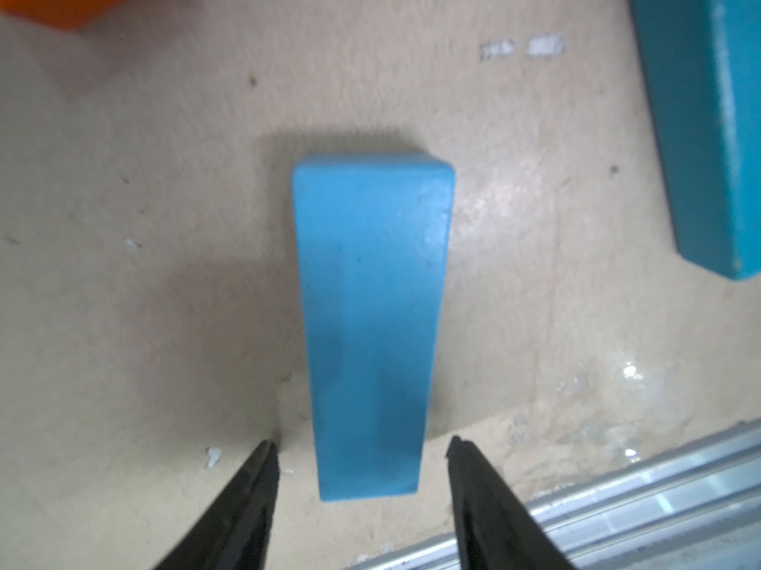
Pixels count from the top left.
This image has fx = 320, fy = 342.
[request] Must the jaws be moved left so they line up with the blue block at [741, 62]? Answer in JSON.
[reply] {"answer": false}
